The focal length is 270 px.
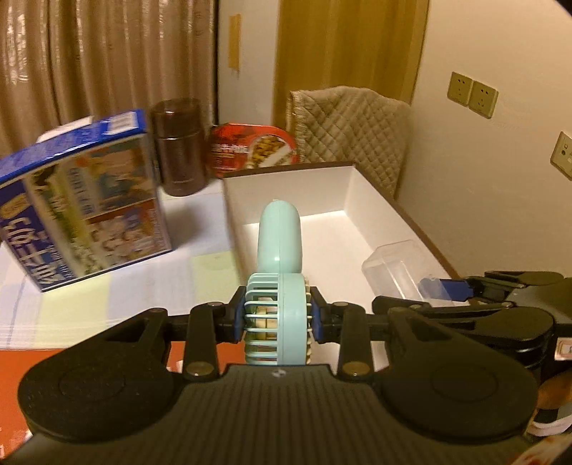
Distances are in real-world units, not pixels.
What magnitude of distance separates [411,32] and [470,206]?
0.576 m

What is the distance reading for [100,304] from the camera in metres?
0.338

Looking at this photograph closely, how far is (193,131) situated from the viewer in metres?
0.489

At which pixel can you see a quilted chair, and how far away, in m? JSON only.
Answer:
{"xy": [350, 125], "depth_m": 0.675}

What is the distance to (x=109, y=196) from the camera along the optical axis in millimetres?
310

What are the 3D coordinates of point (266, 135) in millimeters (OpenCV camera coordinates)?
(-27, -197, 549)

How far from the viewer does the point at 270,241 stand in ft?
0.534

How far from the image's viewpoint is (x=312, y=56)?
1.865 feet

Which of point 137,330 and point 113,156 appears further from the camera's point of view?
point 113,156

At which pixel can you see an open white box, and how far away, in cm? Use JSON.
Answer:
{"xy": [286, 186], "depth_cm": 45.9}

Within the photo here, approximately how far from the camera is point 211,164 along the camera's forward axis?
0.585 metres

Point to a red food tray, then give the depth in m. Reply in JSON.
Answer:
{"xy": [254, 147], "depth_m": 0.562}

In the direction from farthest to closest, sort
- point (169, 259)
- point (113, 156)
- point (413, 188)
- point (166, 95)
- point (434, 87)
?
point (166, 95), point (413, 188), point (434, 87), point (169, 259), point (113, 156)

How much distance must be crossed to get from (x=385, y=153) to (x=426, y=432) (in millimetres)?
838

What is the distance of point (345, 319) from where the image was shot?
3.57 inches

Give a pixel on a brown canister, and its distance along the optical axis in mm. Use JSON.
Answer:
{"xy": [179, 147], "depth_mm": 488}

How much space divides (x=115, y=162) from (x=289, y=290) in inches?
11.47

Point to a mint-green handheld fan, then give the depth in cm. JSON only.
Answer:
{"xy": [279, 250], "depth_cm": 15.8}

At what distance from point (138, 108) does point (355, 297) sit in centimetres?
134.8

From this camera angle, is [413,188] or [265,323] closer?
[265,323]

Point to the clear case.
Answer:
[393,272]

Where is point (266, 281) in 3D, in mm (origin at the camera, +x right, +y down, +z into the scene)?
(-6, 28, 136)

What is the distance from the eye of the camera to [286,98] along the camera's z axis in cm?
62.1
